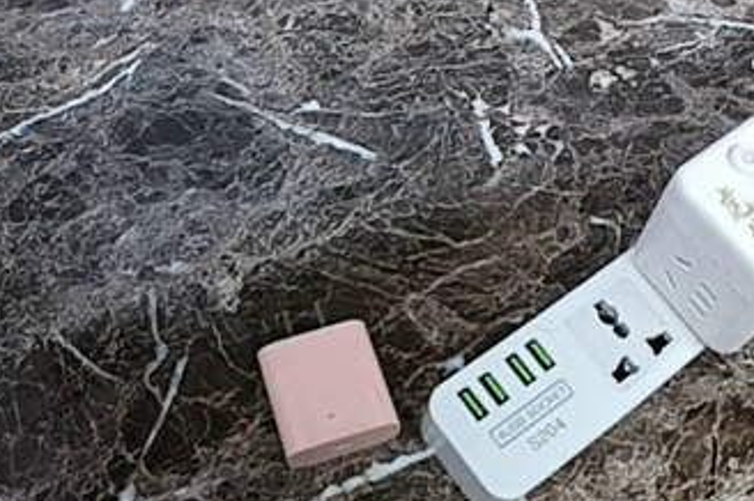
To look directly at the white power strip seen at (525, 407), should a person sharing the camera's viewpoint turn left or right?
right
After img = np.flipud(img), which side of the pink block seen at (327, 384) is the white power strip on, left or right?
right
